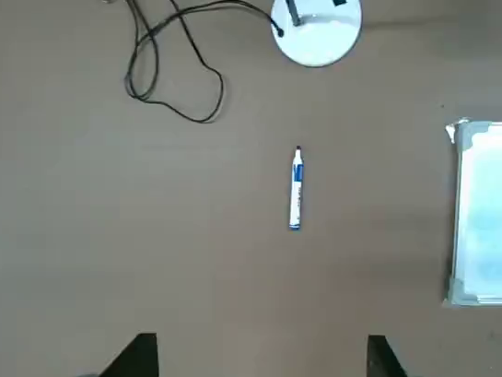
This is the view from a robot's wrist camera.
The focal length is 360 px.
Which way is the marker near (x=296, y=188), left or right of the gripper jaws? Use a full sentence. To grasp the marker near (x=296, y=188), the jaws have to slide right.
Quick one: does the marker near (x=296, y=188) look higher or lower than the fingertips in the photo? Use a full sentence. In the photo, the marker near (x=296, y=188) appears higher than the fingertips.
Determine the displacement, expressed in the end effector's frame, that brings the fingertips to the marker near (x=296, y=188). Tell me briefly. Shift 2.2 centimetres right, 5.4 centimetres up and 44.3 centimetres forward.
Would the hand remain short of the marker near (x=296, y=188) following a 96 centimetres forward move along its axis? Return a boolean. false
